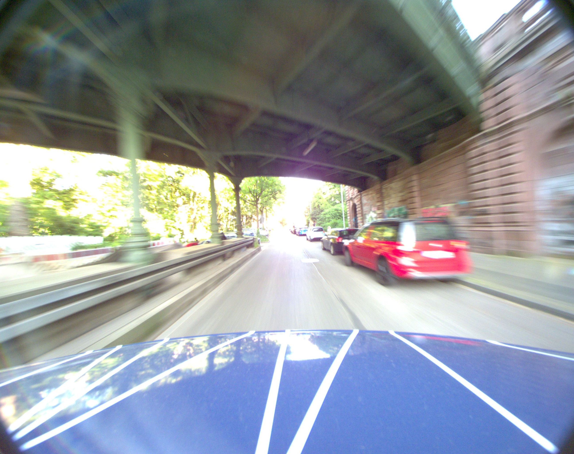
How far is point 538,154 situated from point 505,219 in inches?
79.8

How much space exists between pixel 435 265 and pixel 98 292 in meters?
5.80

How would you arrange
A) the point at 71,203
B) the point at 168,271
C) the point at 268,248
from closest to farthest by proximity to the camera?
the point at 168,271 → the point at 268,248 → the point at 71,203

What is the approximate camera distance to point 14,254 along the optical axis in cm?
1108

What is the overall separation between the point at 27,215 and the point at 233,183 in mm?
12264

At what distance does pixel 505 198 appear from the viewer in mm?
6658

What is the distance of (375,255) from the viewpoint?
17.0 ft

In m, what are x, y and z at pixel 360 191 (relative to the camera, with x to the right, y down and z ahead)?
(7.27, -3.76, 20.34)

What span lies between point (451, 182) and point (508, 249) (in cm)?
347

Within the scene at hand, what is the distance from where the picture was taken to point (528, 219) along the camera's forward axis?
616 centimetres

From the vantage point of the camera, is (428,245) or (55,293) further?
(428,245)

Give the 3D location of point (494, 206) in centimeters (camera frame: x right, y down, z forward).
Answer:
(711, -77, 693)

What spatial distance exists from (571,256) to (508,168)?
295cm

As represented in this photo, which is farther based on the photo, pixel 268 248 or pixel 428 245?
pixel 268 248

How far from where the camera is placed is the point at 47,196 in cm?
2525

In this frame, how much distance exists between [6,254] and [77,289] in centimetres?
1253

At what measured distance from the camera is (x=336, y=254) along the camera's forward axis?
10.3 meters

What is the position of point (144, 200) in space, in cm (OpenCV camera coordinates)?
(-1472, -299, 2064)

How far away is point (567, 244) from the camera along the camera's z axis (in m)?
5.60

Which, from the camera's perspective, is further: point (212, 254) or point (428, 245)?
point (212, 254)

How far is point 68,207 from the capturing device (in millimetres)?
27472

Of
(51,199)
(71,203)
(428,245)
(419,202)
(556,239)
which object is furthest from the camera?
(71,203)

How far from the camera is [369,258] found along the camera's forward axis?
554cm
